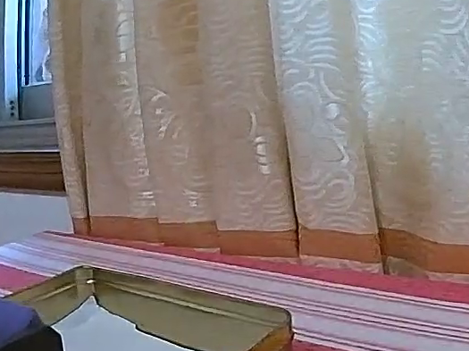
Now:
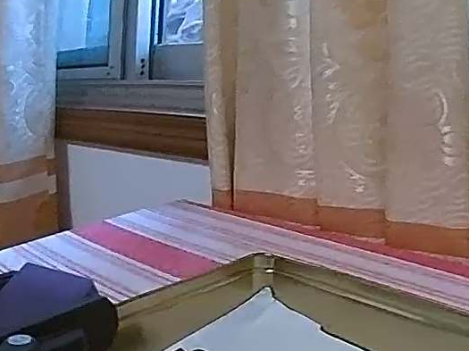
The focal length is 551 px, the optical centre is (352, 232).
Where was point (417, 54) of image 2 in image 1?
[227, 74]
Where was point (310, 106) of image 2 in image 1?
[143, 132]
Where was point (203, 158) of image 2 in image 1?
[63, 190]
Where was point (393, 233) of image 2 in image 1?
[225, 242]
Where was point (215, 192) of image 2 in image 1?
[74, 221]
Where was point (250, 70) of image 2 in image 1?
[92, 104]
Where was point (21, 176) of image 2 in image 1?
out of view
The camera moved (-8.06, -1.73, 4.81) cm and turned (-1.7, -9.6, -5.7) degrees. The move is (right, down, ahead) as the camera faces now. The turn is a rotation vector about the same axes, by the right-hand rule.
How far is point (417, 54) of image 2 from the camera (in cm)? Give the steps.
Same point in image 1: (227, 74)
Lens distortion: too large to triangulate
Depth by eye: about 49.0 cm
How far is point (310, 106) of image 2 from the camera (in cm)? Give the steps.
Same point in image 1: (143, 132)
Lens distortion: too large to triangulate
Depth by eye: about 57.2 cm
